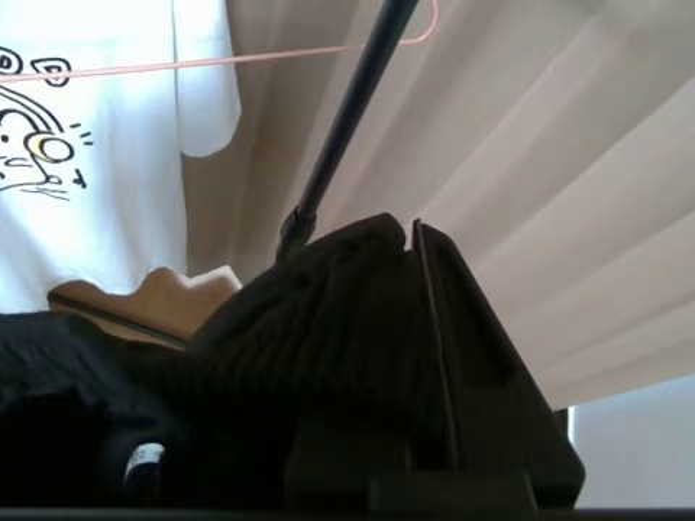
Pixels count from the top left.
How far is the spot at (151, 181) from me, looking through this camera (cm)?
72.0 cm.

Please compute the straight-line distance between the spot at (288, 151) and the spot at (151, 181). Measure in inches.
9.0 in.

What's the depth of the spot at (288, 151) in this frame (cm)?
82.5 cm.

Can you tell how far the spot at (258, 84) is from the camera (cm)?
76.1 cm.

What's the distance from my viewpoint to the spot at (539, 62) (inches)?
22.2 in.

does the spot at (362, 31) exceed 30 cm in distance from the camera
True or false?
True.

